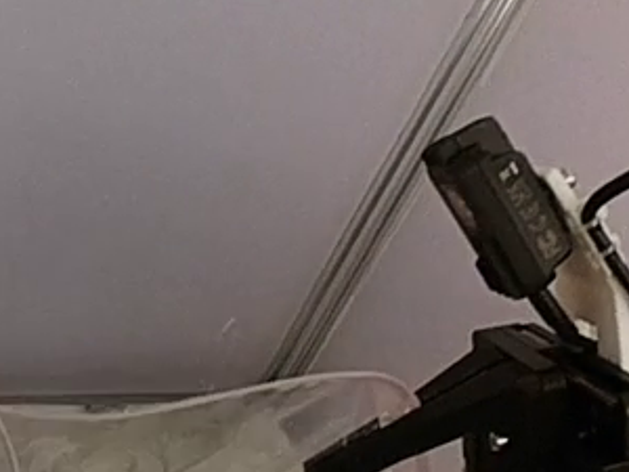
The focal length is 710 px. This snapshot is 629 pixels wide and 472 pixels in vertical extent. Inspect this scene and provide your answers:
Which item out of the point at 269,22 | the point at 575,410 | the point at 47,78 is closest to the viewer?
the point at 575,410

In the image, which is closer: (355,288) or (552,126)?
(552,126)

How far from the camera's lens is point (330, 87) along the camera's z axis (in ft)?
2.22

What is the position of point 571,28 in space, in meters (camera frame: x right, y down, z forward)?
(0.258, -0.214, 0.667)

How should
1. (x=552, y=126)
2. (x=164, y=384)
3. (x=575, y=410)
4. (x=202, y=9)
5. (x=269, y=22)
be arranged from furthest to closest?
(x=164, y=384) → (x=552, y=126) → (x=269, y=22) → (x=202, y=9) → (x=575, y=410)

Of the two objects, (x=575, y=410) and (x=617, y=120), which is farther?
(x=617, y=120)

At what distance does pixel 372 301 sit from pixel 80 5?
17.88 inches

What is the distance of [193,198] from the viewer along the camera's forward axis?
0.66 meters

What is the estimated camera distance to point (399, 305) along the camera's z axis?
76.7 cm

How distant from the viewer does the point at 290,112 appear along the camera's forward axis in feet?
2.19

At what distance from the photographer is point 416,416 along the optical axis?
219 mm

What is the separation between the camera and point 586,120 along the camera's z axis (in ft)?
2.11

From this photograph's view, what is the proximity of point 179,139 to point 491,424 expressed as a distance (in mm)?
462

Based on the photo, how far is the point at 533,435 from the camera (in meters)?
0.20

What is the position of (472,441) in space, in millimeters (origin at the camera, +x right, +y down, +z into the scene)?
(55, 69, 231)

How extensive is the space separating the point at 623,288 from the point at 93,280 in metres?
0.53

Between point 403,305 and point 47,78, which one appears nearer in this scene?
point 47,78

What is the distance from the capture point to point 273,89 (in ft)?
2.11

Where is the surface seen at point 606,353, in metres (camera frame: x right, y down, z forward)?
(0.094, 0.035, 0.211)

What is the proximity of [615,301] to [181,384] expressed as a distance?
2.093 feet

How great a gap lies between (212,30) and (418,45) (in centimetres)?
23.5

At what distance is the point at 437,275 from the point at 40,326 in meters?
0.40

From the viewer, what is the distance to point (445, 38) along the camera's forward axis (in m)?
0.73
